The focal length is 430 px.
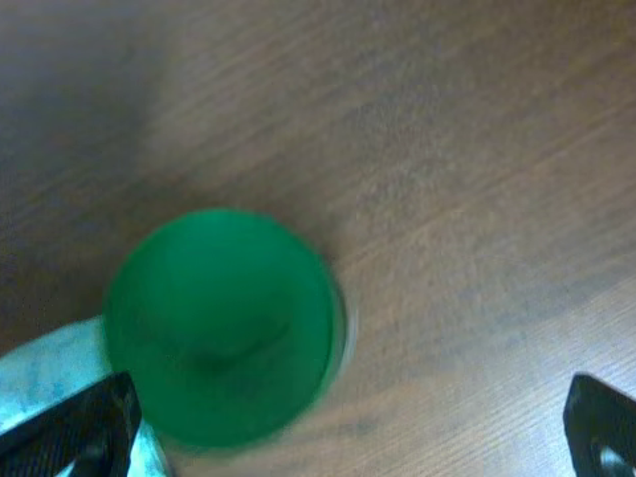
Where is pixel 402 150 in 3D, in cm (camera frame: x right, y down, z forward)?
(4.1, -4.3, 20.6)

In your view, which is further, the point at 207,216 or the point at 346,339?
the point at 346,339

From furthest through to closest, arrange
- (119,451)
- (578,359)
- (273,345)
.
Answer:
(578,359), (273,345), (119,451)

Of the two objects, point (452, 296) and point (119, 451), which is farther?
point (452, 296)

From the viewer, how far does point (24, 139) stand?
23.9 cm

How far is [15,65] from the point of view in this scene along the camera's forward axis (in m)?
0.249

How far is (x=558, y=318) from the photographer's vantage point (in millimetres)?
182

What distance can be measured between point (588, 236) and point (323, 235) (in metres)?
0.121

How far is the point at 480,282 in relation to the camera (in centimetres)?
19.0

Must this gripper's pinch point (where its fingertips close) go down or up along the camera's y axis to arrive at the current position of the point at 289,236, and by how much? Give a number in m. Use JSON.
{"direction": "up", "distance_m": 0.035}

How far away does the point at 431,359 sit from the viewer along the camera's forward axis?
0.188m

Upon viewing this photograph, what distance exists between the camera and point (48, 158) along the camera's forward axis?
235 millimetres

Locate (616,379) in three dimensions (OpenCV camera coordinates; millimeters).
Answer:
(128, 61, 174)

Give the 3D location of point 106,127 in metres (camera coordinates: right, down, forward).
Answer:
(-0.110, -0.058, 0.233)

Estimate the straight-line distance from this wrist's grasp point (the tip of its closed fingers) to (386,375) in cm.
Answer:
10.1

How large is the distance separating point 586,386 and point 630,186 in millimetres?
147

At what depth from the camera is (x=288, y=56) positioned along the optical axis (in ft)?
0.735

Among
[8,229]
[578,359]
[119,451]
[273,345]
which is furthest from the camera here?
[8,229]

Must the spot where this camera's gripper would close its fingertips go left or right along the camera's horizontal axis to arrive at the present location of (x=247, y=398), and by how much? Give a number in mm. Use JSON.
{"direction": "left", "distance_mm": 26}

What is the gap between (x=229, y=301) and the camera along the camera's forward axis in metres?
0.118

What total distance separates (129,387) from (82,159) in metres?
0.175

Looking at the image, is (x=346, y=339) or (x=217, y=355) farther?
(x=346, y=339)

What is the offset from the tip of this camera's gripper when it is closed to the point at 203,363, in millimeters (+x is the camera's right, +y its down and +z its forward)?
(-38, -1, 23)

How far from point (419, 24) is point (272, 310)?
0.576 ft

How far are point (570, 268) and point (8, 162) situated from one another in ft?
0.939

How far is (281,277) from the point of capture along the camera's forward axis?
0.117 meters

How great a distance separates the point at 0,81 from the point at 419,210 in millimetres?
238
